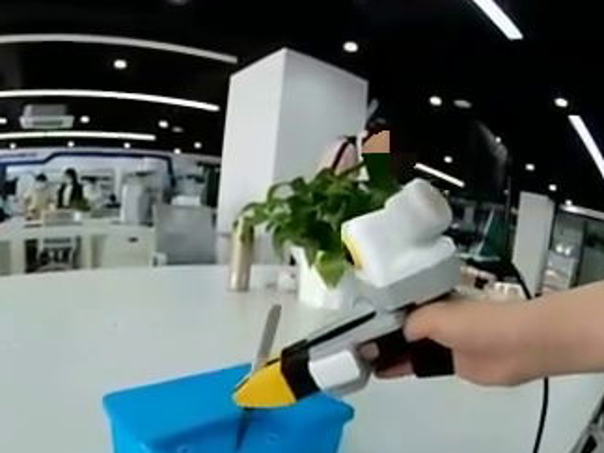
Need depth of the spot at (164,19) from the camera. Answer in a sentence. As far as I can tell, the spot at (164,19) is 2.96 m from the camera.
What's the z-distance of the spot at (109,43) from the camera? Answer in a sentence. The spot at (109,43) lies at roughly 3.26 m from the camera.
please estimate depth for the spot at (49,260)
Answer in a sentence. From the lens, the spot at (49,260) is about 3.92 m away.
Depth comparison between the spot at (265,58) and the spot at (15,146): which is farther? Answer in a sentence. From the camera's viewpoint, the farther of the spot at (265,58) and the spot at (15,146) is the spot at (15,146).
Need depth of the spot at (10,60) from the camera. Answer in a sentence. The spot at (10,60) sits 3.06 m from the camera.
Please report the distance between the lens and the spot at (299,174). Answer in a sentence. The z-distance from the camera to the spot at (299,174) is 3.29 m.
